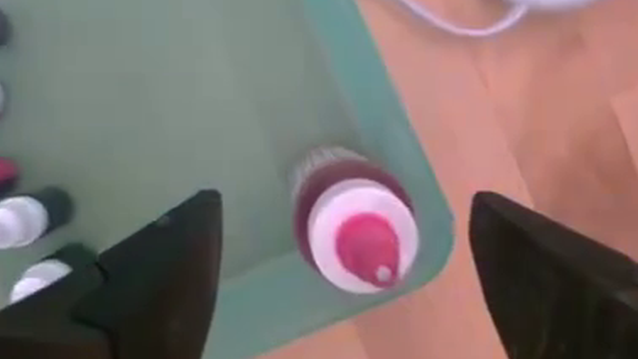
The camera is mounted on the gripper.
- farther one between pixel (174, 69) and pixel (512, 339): Pixel (174, 69).
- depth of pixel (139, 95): 225 mm.
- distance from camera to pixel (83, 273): 69 mm.
